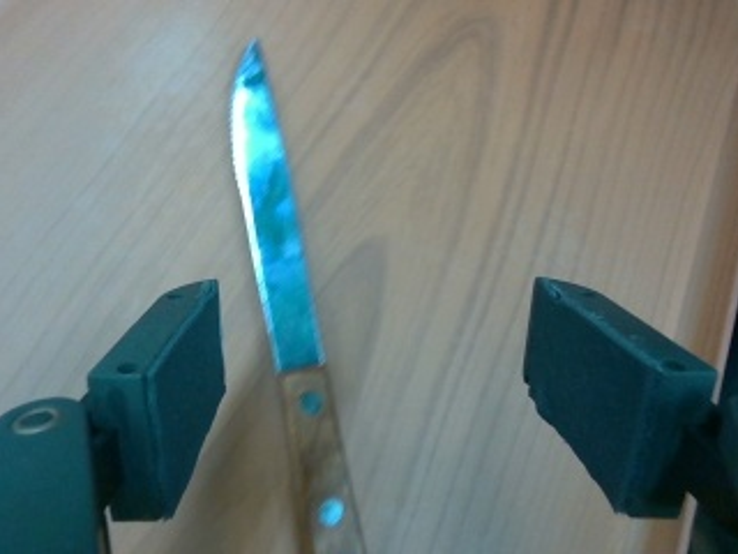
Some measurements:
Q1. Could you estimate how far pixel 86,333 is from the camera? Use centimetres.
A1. 13.6 centimetres

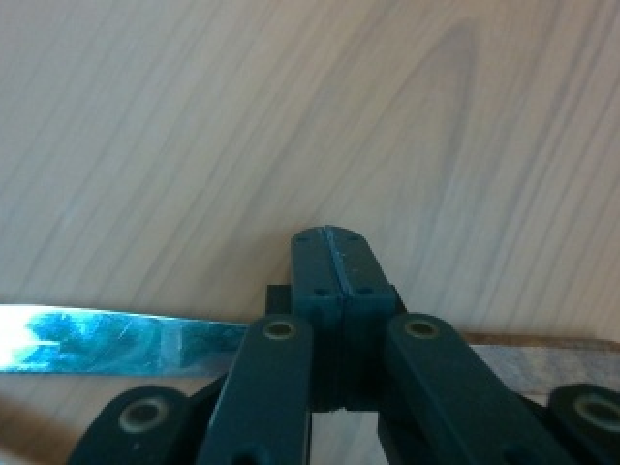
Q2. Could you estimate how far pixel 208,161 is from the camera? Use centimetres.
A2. 11.3 centimetres

